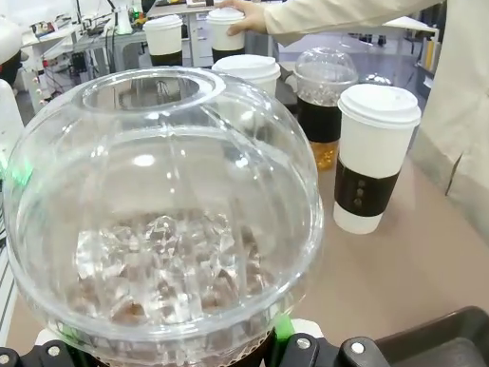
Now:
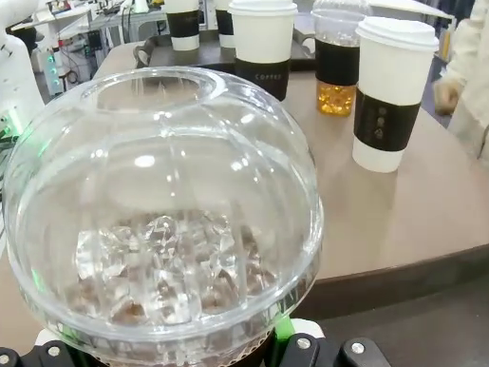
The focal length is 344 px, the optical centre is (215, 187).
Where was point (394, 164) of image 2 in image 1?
[373, 226]
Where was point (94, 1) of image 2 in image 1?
[78, 21]
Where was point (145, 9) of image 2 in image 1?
[129, 31]
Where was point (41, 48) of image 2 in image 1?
[26, 68]
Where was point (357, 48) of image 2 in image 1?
[338, 109]
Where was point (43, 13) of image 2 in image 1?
[27, 36]
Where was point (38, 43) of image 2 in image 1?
[23, 62]
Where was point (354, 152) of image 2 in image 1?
[335, 214]
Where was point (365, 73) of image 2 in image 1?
[345, 147]
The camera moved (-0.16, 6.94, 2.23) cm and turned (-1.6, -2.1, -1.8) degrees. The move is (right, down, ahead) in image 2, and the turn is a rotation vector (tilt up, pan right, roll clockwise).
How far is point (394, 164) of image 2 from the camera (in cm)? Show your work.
In image 1: (373, 226)
Lens distortion: too large to triangulate
Estimated depth ≈ 36.3 cm
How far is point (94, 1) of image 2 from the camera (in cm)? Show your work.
In image 1: (78, 21)
Lens distortion: too large to triangulate
Estimated depth ≈ 229.5 cm
